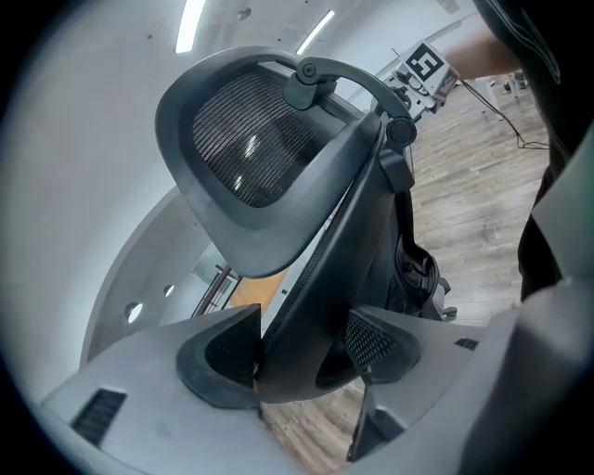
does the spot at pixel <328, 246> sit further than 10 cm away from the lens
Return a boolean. false
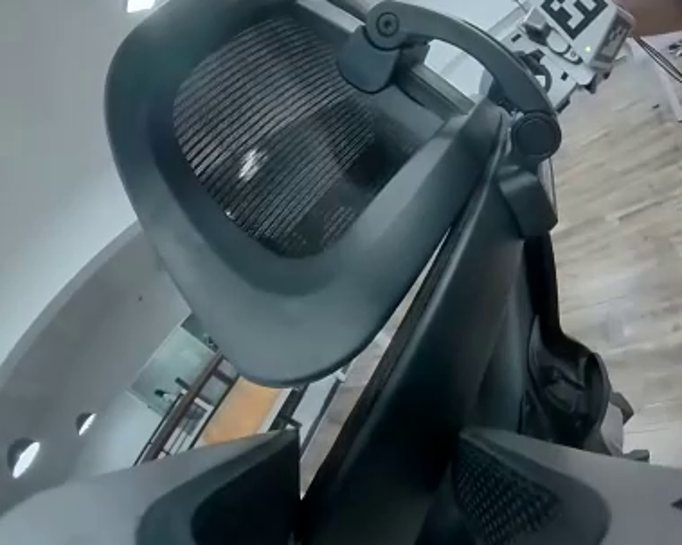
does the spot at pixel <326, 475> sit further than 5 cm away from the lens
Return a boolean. true
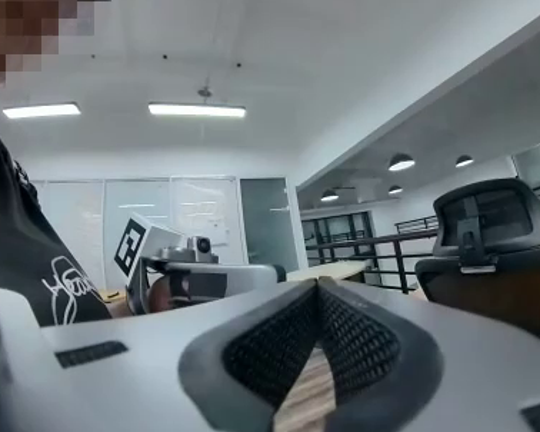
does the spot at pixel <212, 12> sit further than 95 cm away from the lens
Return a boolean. true
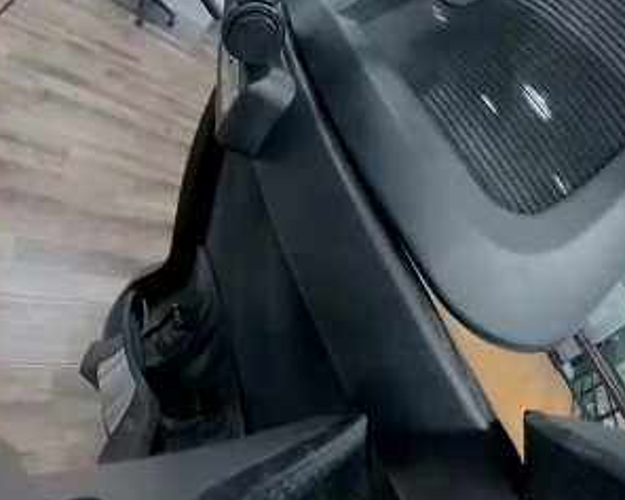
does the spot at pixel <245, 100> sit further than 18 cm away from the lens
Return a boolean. false
